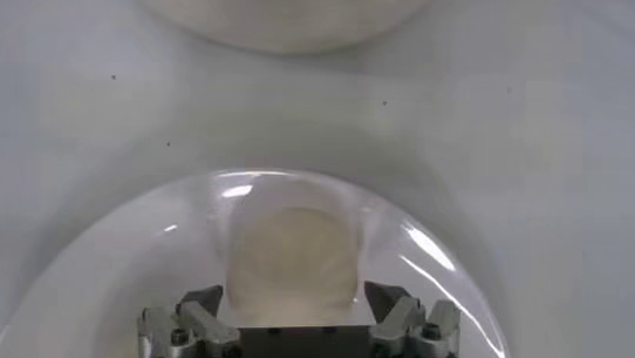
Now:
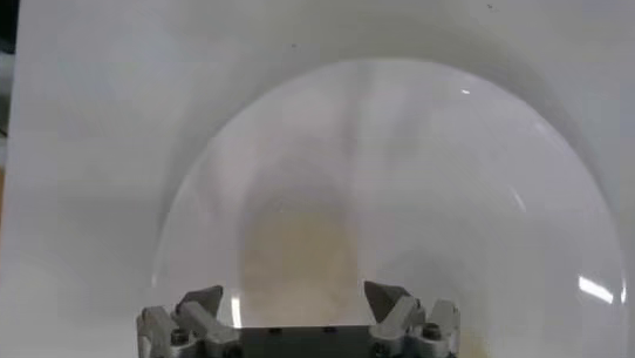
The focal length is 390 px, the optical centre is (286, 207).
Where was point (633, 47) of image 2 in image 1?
[532, 141]
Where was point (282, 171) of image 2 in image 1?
[146, 282]
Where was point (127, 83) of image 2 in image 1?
out of view
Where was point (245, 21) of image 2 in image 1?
[116, 111]
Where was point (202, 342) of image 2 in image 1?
on the gripper
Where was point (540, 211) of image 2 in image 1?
hidden
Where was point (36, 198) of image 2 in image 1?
out of view
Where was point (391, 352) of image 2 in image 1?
on the gripper
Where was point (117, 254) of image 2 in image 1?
out of view
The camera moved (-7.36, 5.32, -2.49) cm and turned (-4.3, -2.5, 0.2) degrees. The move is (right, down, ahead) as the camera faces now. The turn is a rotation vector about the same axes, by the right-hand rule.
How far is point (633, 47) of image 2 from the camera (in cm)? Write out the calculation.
In image 1: (532, 141)
Lens distortion: small
With the camera's turn undone = (532, 141) rotated by (4.3, 2.5, -0.2) degrees = (560, 107)
Disparity in x = 560 - 633 = -73 px
Pixels from centre = 560 - 286 = 274 px
Depth = (focal length * move right - pixels from centre * move ahead) / disparity = (390 * (-7.36) - 274 * (-2.49)) / (-73) = (-2870.4 - (-682.26)) / (-73) = -2188.14 / (-73) = 30.0 cm
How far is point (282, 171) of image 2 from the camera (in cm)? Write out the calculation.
In image 1: (146, 282)
Lens distortion: small
With the camera's turn undone = (146, 282) rotated by (4.3, 2.5, -0.2) degrees = (167, 252)
Disparity in x = 167 - 282 = -115 px
Pixels from centre = 167 - 286 = -119 px
Depth = (focal length * move right - pixels from centre * move ahead) / disparity = (390 * (-7.36) - (-119) * (-2.49)) / (-115) = (-2870.4 - 296.31) / (-115) = -3166.71 / (-115) = 27.5 cm
